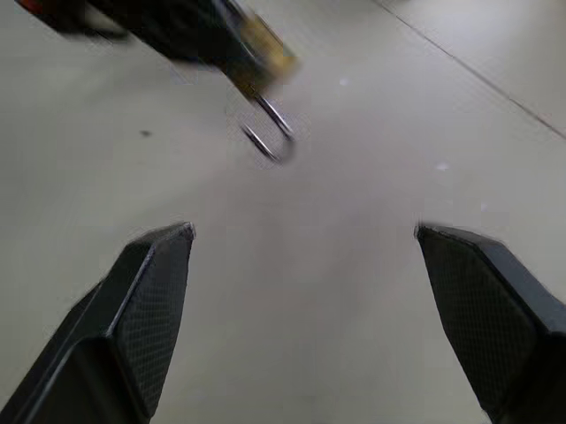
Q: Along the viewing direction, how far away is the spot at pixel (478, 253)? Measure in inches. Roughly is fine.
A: 3
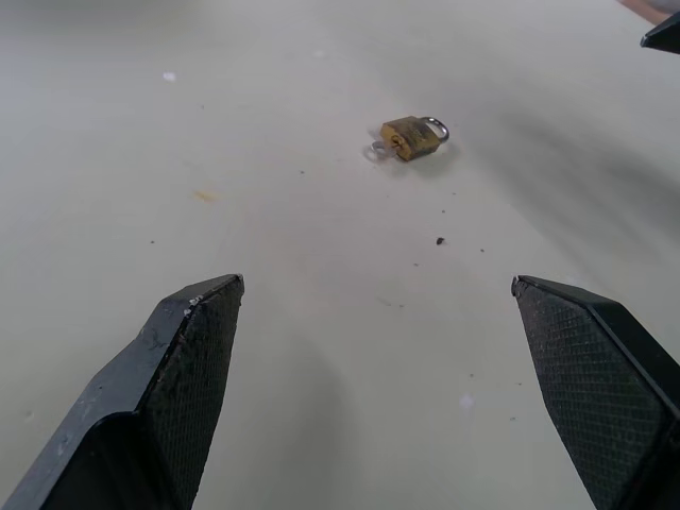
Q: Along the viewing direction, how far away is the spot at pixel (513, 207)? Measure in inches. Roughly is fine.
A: 8
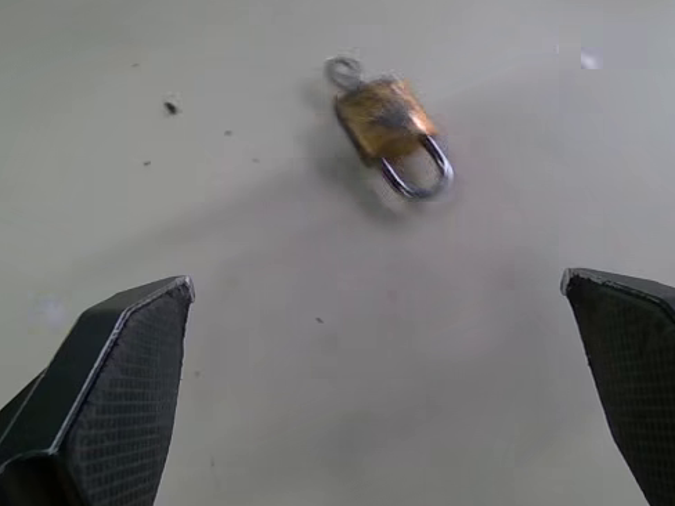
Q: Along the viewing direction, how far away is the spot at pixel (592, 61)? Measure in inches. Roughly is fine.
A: 7
